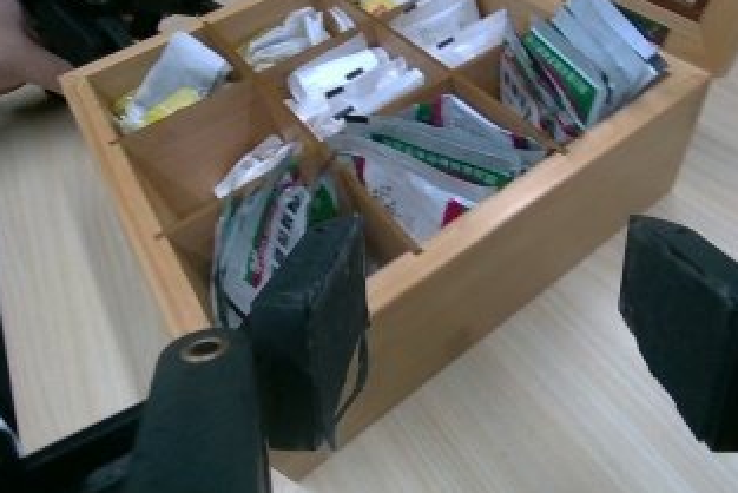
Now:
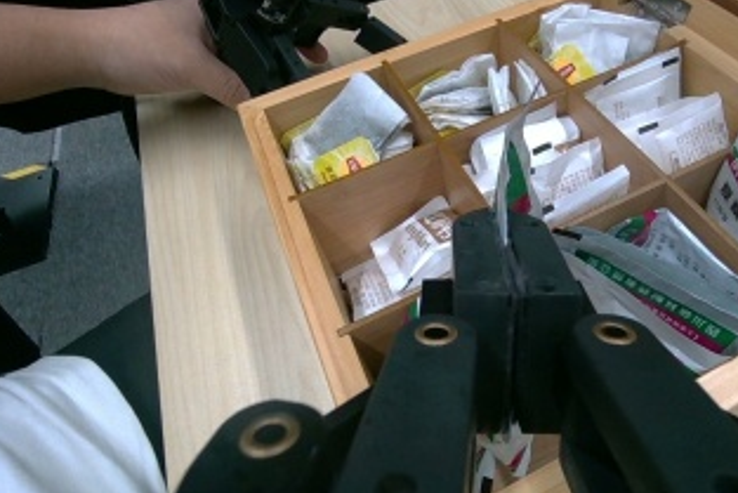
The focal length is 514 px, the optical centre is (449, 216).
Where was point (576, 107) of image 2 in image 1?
[384, 36]
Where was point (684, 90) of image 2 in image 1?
[482, 14]
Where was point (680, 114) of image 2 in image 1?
[473, 29]
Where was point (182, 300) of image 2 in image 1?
[31, 282]
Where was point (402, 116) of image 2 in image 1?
[222, 63]
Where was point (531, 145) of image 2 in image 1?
[344, 71]
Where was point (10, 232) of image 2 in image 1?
out of view
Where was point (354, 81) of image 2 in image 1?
[173, 39]
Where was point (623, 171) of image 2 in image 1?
[416, 73]
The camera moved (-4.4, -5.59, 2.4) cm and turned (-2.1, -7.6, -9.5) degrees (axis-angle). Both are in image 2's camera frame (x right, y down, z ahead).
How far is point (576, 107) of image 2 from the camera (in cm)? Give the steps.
Match in image 1: (384, 36)
Lens distortion: small
With the camera's turn undone = (384, 36) rotated by (2.1, 7.6, 9.5) degrees = (484, 13)
Shift in y = 13 - 107 = -94 px
Pixels from centre = 13 - 216 = -203 px
Depth = (focal length * move down - pixels from centre * move ahead) / shift = (514 * (-5.59) - (-203) * 2.4) / (-94) = (-2873.26 - (-487.2)) / (-94) = -2386.06 / (-94) = 25.4 cm
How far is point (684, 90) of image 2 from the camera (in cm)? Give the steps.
Match in image 1: (482, 14)
Lens distortion: small
With the camera's turn undone = (482, 14) rotated by (2.1, 7.6, 9.5) degrees = (588, 2)
Shift in x = 588 - 684 = -96 px
Pixels from centre = 588 - 449 = 139 px
Depth = (focal length * move right - pixels from centre * move ahead) / shift = (514 * (-4.4) - 139 * 2.4) / (-96) = (-2261.6 - 333.6) / (-96) = -2595.2 / (-96) = 27.0 cm
